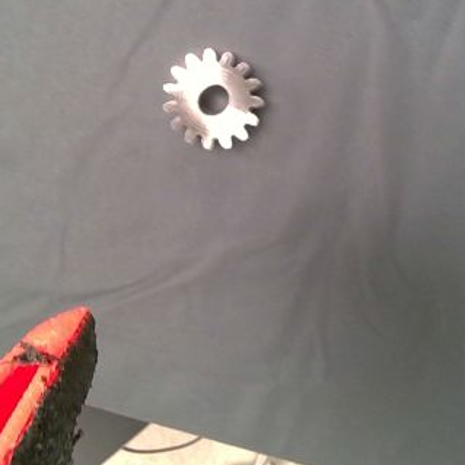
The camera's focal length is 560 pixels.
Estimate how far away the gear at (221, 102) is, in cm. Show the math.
True size ~ 4.6 cm
Endpoints: (171, 83), (255, 115)
Apparent size = sqrt((255 - 171)**2 + (115 - 83)**2) = 90 px
Depth = focal length * true size / apparent size = 560 * 4.6 / 90 = 28.6 cm
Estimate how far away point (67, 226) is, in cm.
32.5
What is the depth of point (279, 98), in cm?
31.3
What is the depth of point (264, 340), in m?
0.345
